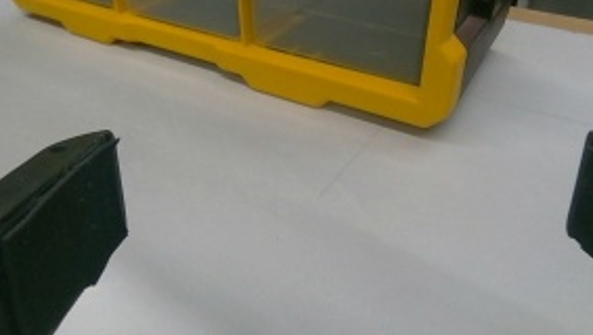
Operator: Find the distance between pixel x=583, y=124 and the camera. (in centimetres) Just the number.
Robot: 25.5
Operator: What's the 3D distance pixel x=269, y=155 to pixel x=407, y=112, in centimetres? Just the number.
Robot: 7.7
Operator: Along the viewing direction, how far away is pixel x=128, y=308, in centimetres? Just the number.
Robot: 17.2
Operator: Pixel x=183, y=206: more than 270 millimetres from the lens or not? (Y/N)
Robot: N.
